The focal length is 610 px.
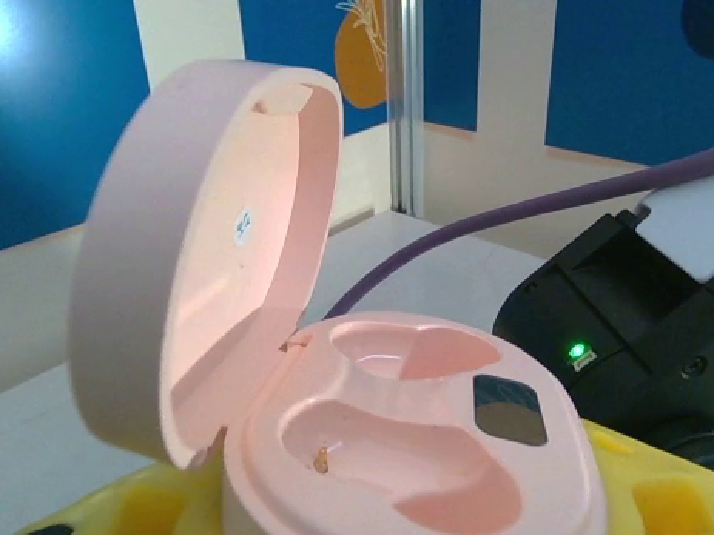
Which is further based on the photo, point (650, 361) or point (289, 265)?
point (650, 361)

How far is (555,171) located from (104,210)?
2.693 feet

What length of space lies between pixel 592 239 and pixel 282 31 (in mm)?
648

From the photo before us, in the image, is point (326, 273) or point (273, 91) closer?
point (273, 91)

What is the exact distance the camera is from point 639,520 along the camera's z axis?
60 mm

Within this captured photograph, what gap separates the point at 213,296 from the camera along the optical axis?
0.084 metres

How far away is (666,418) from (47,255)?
61.0 centimetres

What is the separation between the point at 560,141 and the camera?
2.572ft

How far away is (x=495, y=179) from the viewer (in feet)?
2.893

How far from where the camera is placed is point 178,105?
2.12 inches

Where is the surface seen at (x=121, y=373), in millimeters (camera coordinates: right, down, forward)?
(-20, 9, 53)

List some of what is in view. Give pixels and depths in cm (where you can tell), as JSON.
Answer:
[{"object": "lid", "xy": [199, 255]}, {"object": "pale pink charging case", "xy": [423, 455], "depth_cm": 6.6}]

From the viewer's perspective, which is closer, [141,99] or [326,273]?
[141,99]

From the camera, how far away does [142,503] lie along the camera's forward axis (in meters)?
0.070

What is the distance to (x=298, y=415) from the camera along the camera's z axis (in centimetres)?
6.7

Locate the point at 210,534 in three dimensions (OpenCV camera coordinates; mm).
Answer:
(-14, 27, 63)

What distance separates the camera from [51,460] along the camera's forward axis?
1.717 feet
